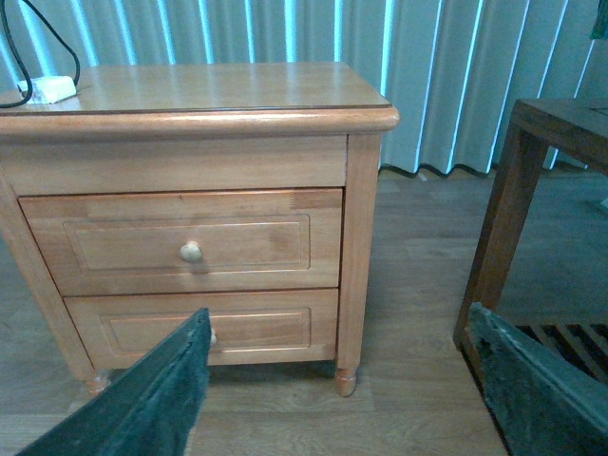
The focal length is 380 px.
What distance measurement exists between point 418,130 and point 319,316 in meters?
1.060

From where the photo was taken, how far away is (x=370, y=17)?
120.9 centimetres

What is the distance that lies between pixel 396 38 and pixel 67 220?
1.188 meters

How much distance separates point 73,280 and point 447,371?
632 mm

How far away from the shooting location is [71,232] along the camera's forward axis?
0.448m

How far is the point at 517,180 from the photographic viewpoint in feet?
1.781

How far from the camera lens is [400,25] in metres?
1.231

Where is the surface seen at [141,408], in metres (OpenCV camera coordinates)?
(-0.027, 0.029, 0.063)

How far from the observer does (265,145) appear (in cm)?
40.2

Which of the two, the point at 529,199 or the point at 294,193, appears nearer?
the point at 294,193

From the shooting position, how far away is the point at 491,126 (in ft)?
4.545

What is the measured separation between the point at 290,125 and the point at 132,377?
13.49 inches

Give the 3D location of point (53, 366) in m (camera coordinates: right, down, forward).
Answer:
(-0.479, 0.255, 0.713)

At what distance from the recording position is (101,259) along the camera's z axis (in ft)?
1.546

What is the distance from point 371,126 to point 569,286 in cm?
80.5

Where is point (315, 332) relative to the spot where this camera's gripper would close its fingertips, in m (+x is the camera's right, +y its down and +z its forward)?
(0.008, 0.126, 0.460)

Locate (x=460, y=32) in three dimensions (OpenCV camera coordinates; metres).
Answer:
(0.512, -0.659, 1.233)

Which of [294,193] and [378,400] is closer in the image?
[294,193]

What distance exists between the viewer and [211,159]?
0.407m

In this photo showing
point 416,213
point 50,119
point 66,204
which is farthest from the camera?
point 416,213

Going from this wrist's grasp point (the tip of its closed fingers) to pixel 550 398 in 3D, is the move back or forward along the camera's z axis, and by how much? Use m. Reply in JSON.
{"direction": "back", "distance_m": 0.029}

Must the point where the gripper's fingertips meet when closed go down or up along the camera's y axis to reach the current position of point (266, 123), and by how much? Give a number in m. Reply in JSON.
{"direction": "up", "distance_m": 0.133}

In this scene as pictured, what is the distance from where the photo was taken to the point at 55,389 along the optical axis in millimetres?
671

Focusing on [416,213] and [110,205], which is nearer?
[110,205]

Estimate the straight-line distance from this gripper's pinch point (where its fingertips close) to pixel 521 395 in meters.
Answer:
0.045

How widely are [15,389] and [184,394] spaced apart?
0.808 m

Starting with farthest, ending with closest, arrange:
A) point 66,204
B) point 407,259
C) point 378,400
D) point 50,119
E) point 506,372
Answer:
1. point 407,259
2. point 378,400
3. point 66,204
4. point 50,119
5. point 506,372
